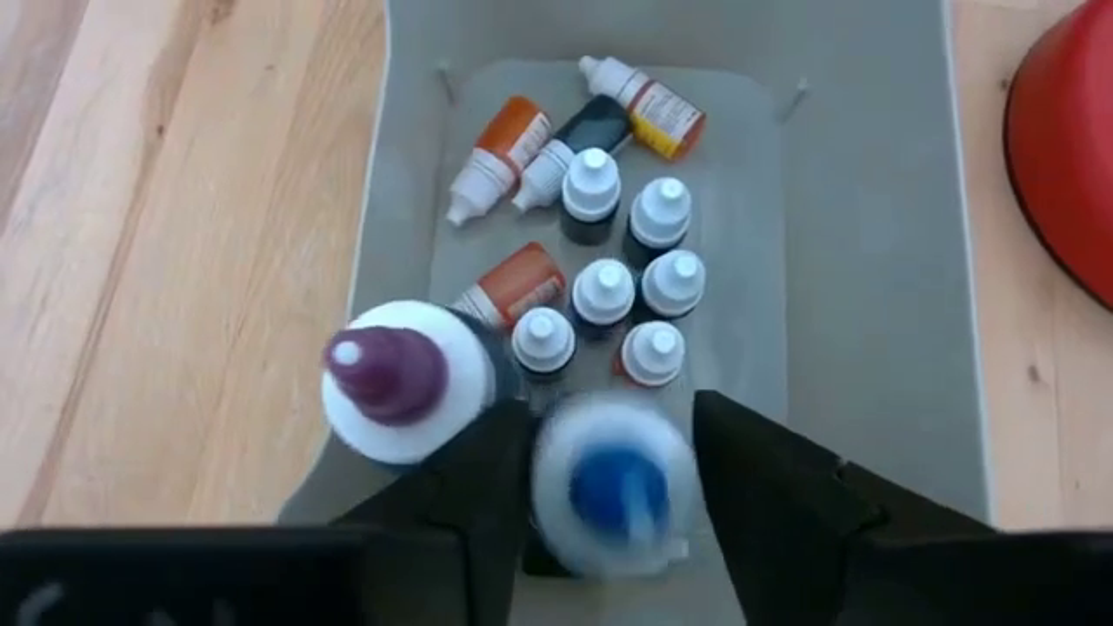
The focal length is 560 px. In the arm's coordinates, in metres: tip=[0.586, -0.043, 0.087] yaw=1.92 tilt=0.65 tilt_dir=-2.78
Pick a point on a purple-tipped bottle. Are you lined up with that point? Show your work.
Purple-tipped bottle: pixel (385, 362)
Going straight down, the gripper lands at: (615, 410)
Error right in the picture ≈ -0.038 m
Error up in the picture ≈ 0.004 m
Picture right, in the arm's axes = (cos(yaw), sin(yaw)) = (cos(1.92), sin(1.92)) = (-0.342, 0.940)
Picture up, in the arm's axes = (-sin(yaw), cos(yaw)) = (-0.940, -0.342)
Move = error right · picture right + error up · picture up = -0.038 · (-0.342, 0.940) + 0.004 · (-0.940, -0.342) = (0.009, -0.037) m
Goal = tip + move = (0.586, -0.043) + (0.009, -0.037) = (0.595, -0.080) m
Length of the move = √(0.009² + (-0.037)²) = 0.038 m
Lined up (within 0.02 m)? 0.038 ≥ 0.02, so no
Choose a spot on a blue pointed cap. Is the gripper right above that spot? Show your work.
Blue pointed cap: pixel (619, 484)
Going straight down, the gripper lands at: (615, 410)
Error right in the picture ≈ -0.001 m
Error up in the picture ≈ -0.014 m
Picture right, in the arm's axes = (cos(yaw), sin(yaw)) = (cos(1.92), sin(1.92)) = (-0.342, 0.940)
Picture up, in the arm's axes = (-sin(yaw), cos(yaw)) = (-0.940, -0.342)
Move = error right · picture right + error up · picture up = -0.001 · (-0.342, 0.940) + (-0.014) · (-0.940, -0.342) = (0.014, 0.004) m
Goal = tip + move = (0.586, -0.043) + (0.014, 0.004) = (0.600, -0.039) m
Length of the move = √(0.014² + 0.004²) = 0.015 m
Lined up (within 0.02 m)? 0.015 < 0.02, so yes
